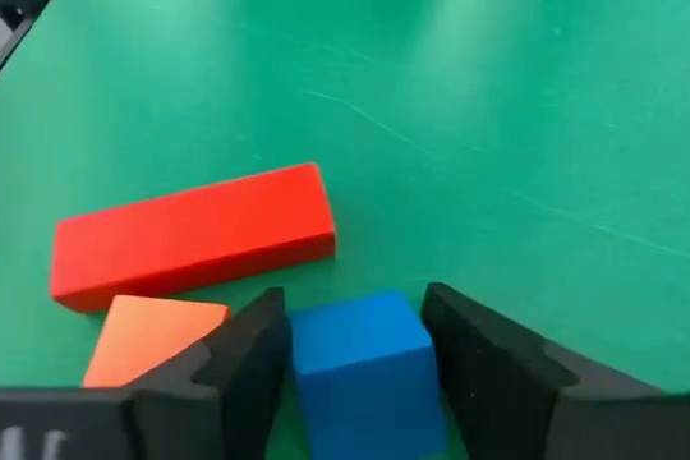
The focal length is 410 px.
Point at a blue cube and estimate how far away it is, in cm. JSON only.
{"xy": [359, 360], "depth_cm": 9.0}
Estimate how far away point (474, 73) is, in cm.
13.6
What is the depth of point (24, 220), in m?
0.125
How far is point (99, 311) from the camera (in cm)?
11.0
